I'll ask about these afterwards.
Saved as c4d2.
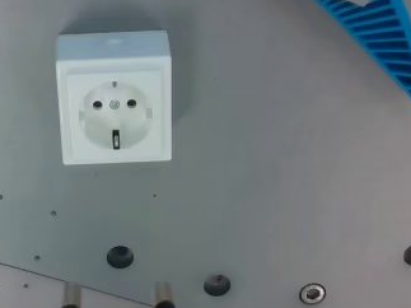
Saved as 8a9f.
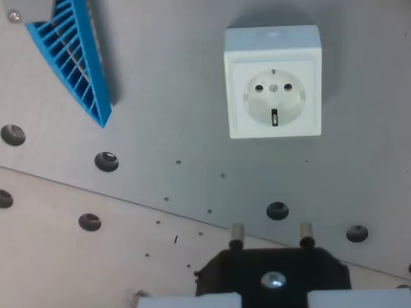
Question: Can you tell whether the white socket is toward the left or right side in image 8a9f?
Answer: right

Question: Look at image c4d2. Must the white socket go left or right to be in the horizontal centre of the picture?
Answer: right

